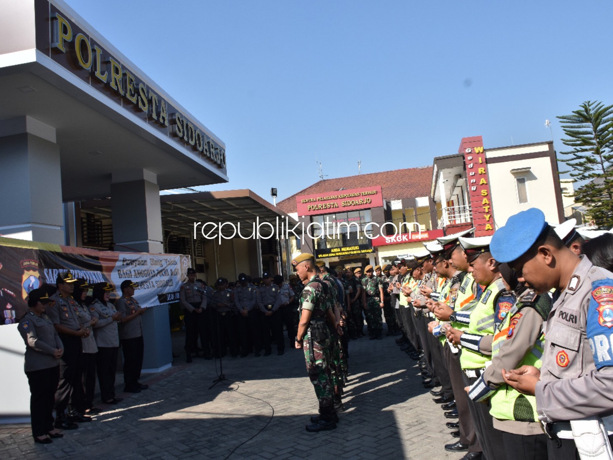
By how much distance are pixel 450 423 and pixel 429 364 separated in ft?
5.74

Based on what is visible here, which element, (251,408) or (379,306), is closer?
(251,408)

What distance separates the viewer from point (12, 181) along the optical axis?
23.3ft

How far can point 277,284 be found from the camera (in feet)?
42.1

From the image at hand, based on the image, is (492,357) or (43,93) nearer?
(492,357)

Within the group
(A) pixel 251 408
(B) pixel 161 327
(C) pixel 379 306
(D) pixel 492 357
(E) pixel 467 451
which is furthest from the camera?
(C) pixel 379 306

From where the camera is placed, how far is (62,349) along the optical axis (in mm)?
5977

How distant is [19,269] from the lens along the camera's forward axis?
20.3ft

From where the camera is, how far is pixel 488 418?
9.90ft

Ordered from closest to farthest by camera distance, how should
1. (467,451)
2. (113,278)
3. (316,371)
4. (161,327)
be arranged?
(467,451), (316,371), (113,278), (161,327)

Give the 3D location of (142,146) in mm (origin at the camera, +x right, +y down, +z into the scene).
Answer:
(-2920, -1488, 8871)

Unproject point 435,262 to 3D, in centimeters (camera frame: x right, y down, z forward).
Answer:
(143, 36, 554)

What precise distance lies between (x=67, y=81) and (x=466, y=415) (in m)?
5.71

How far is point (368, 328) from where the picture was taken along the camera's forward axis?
13.3m

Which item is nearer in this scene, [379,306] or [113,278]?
[113,278]

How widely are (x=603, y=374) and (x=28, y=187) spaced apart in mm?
7353

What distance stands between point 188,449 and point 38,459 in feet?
5.13

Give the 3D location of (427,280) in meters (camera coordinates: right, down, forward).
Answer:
(1.84, 0.77, 7.58)

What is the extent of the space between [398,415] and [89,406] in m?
4.28

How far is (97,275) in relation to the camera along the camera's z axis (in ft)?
25.7

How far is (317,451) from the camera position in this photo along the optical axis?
4984mm

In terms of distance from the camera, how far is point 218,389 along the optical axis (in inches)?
321

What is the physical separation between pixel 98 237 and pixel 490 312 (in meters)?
15.3
